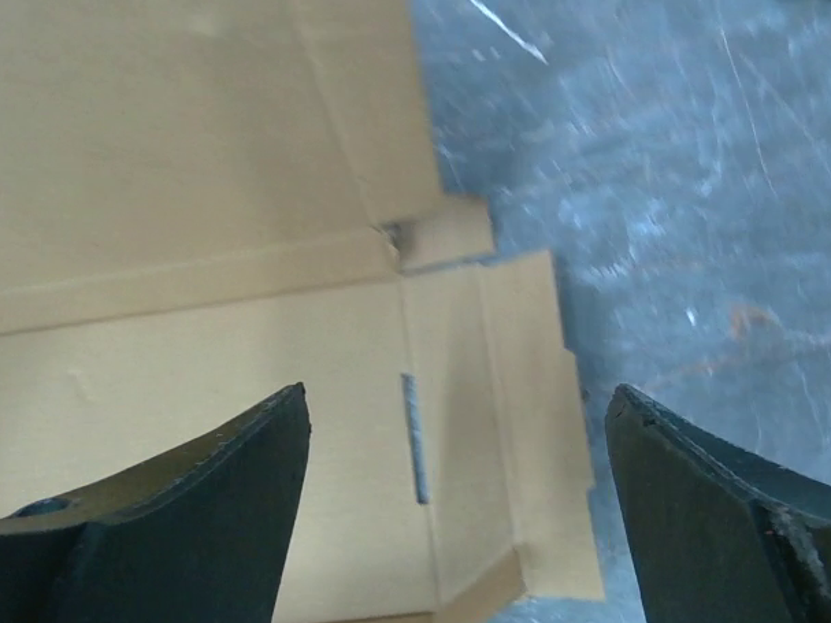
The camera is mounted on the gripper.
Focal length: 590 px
(1) I want to know how far the box at <173, 218> is from the camera.
Solution: 18.8 centimeters.
(2) gripper has to go left to reach the box at <173, 218>?
Solution: Yes.
